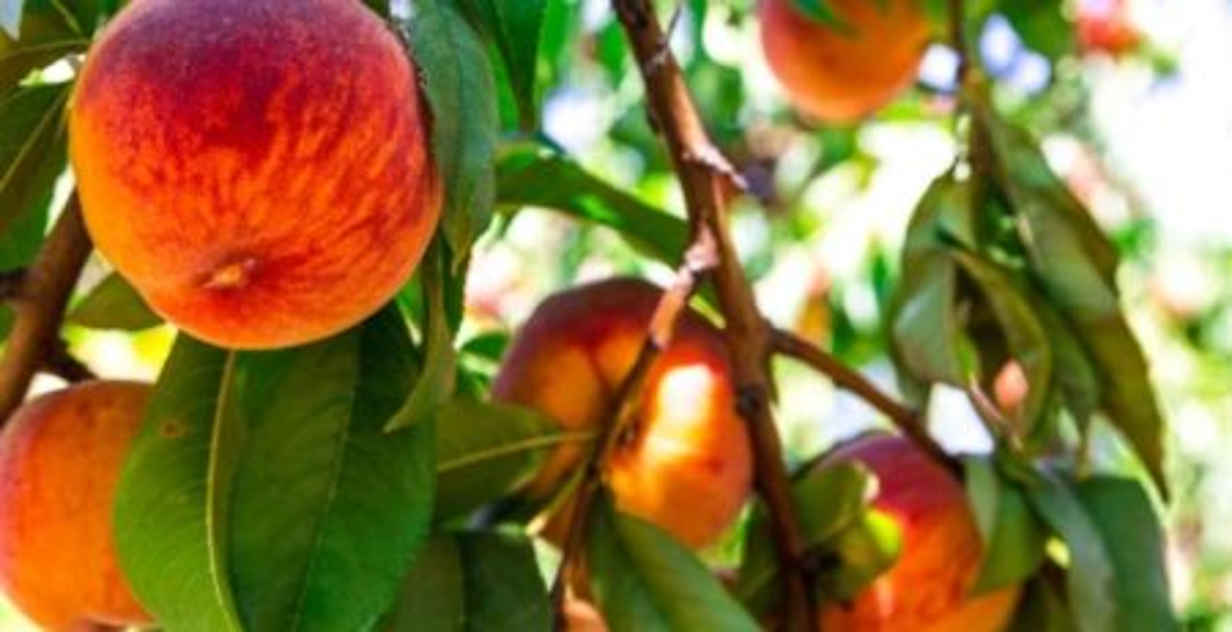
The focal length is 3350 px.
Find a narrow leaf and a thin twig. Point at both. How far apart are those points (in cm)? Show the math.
Narrow leaf: pixel (1082, 288), depth ≈ 90.9 cm
Thin twig: pixel (861, 389), depth ≈ 88.7 cm
Gap across the image ≈ 6.7 cm
Depth gap = 90.9 − 88.7 = 2.2 cm
Total distance = √(gap across the image² + depth gap²) = √(6.7² + 2.2²) = 7.1 cm
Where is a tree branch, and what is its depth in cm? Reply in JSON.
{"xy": [628, 409], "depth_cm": 83.6}
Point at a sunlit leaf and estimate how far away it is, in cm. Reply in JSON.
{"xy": [584, 198], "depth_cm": 85.9}
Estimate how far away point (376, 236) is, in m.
0.660
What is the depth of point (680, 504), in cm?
86.7
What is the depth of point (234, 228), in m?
0.658
